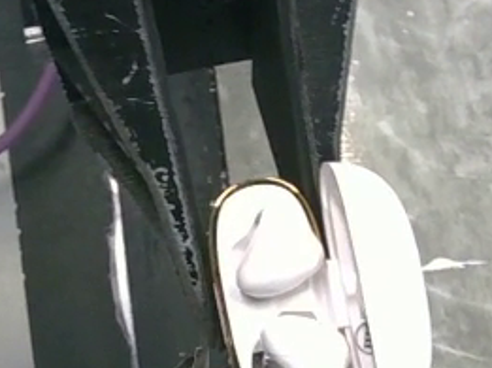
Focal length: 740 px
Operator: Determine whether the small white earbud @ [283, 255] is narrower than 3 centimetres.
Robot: Yep.
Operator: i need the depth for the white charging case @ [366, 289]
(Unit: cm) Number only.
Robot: 14.1
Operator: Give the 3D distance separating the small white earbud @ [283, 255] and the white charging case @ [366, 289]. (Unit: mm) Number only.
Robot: 17
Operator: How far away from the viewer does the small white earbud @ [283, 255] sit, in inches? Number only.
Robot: 5.7
